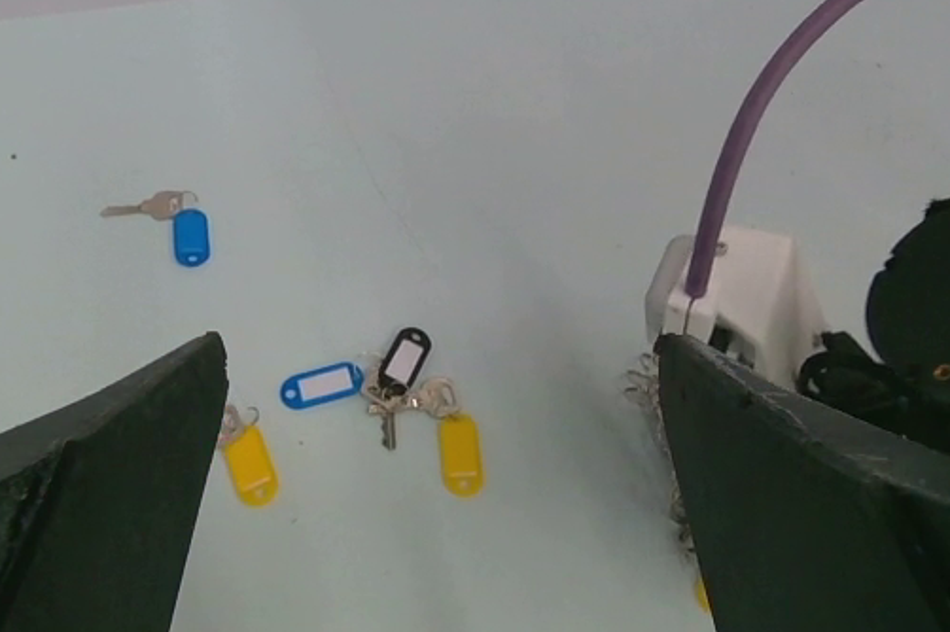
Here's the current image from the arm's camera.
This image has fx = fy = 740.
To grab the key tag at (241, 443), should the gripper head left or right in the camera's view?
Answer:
left
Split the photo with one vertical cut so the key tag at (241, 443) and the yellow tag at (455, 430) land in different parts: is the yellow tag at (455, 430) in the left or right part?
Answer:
right
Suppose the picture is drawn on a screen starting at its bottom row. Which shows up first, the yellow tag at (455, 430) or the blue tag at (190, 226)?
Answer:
the yellow tag
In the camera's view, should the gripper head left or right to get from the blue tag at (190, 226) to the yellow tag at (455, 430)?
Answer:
right
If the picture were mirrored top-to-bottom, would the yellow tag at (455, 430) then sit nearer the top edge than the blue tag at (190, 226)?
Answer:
yes
